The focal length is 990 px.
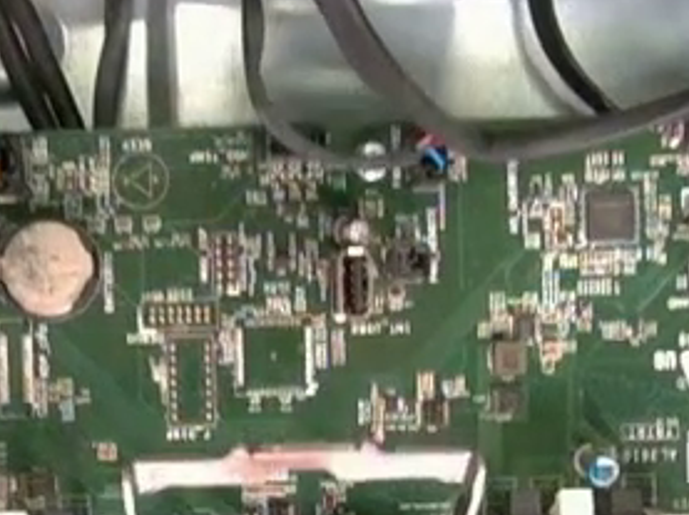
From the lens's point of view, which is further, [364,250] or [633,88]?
[633,88]

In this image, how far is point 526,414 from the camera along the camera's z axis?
224mm

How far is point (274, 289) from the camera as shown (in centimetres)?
21.8

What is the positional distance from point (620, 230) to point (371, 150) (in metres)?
0.06

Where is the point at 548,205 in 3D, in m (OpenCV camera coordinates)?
(0.044, -0.011, 0.226)

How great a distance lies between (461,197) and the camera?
22.3 cm

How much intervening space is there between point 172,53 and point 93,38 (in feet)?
0.06

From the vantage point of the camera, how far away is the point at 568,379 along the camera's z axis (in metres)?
0.23

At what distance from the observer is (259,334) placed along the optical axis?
217 millimetres

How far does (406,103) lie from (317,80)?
62 millimetres

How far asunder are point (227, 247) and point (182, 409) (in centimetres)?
3.7

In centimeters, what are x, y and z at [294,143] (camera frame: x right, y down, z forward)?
(-1.1, -2.3, 20.5)

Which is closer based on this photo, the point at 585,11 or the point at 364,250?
the point at 364,250

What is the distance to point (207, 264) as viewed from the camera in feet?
0.71

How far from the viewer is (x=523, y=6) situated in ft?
0.78

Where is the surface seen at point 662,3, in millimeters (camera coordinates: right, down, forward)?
(73, -59, 243)

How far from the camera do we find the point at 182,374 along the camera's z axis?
0.704ft

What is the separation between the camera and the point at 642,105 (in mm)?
221

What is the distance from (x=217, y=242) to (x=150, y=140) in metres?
0.03

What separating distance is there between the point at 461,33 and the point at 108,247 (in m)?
0.10

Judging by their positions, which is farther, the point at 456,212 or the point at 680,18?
the point at 680,18
